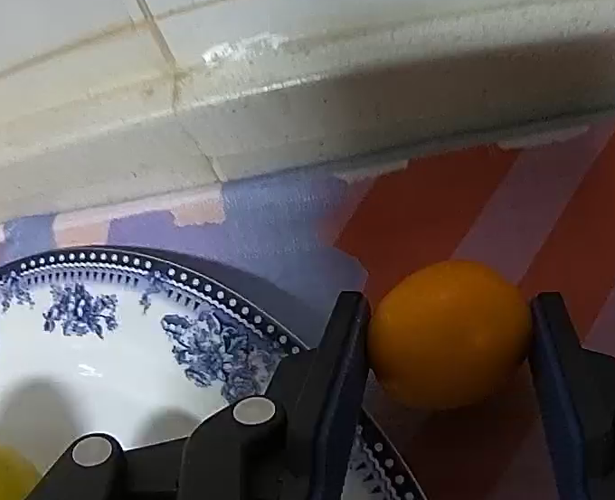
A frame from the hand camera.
Q1. Can you tell if point (57, 112) is more than 37 cm away from the camera?
A1. No

Q2. Identify whichever of point (559, 438) and point (542, 105) lies farther from the camera. Use a full sentence.
A2. When point (559, 438) and point (542, 105) are compared by camera distance, the farther is point (542, 105).

Q3. Tell me how far into the scene point (552, 305) sits, measured from the camera. Use centimetres. Round it. Use a full sentence.
A3. Point (552, 305) is at a depth of 10 cm.

Q4. What's the distance from my viewpoint to point (529, 394)? Use centimetres. Round it. Use a full sentence.
A4. The camera sees point (529, 394) at a depth of 12 cm.

Q5. Can you tell me whether point (493, 203) or point (458, 379) is closer to the camera? Use a full sentence.
A5. Between point (493, 203) and point (458, 379), the one that comes first in depth is point (458, 379).

Q6. What is the distance between point (559, 438) and point (57, 112), measured point to point? Use centimetres. Round it. Use a full sentence.
A6. Measured in 3D, the distance from point (559, 438) to point (57, 112) is 15 cm.

